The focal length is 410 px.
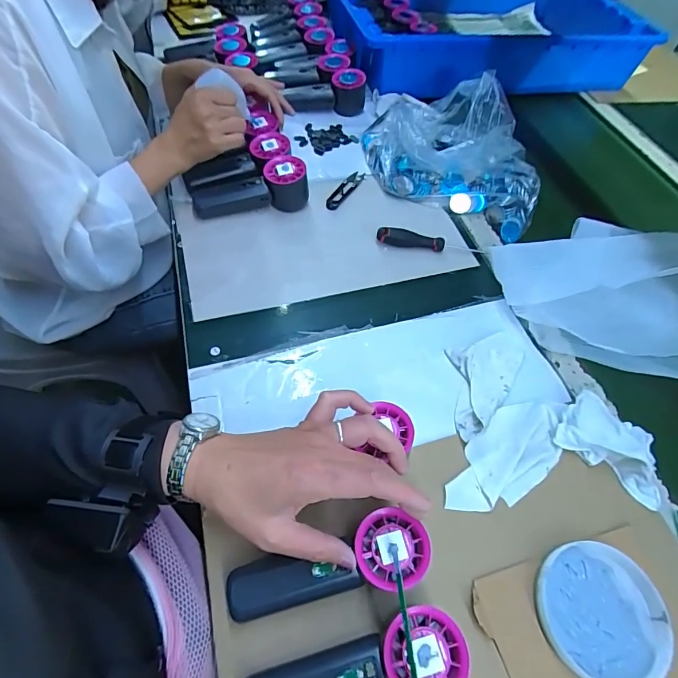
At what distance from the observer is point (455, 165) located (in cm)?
62.3

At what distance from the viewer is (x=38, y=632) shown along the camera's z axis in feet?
0.57

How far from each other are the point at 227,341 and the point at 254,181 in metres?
0.24

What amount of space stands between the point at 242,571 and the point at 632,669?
31.5 centimetres

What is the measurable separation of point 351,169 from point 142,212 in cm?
31.2

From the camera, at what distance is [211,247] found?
53.3 cm

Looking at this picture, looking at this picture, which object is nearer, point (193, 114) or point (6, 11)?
point (6, 11)

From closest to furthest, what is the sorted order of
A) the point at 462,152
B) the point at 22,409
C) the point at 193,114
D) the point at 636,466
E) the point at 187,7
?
1. the point at 22,409
2. the point at 636,466
3. the point at 193,114
4. the point at 462,152
5. the point at 187,7

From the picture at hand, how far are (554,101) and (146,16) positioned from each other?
0.90m

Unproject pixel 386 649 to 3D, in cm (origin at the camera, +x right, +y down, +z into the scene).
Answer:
(3.3, 21.5, 28.2)

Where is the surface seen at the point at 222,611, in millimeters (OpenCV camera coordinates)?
(-92, 216, 321)

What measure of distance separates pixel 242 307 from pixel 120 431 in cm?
21.6

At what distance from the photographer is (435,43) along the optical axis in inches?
27.38

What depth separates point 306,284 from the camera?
0.51 m

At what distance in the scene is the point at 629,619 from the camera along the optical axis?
0.34 m

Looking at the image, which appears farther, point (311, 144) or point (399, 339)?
point (311, 144)

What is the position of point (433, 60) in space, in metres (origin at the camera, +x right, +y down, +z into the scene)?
(0.170, -0.503, 0.733)

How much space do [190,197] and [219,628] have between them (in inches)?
20.13

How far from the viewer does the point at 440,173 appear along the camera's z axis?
2.010ft

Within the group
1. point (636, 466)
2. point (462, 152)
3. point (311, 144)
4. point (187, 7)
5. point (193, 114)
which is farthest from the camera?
point (187, 7)

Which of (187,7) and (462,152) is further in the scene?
(187,7)

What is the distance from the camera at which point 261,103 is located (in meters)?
0.62

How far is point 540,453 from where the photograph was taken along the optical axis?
409mm
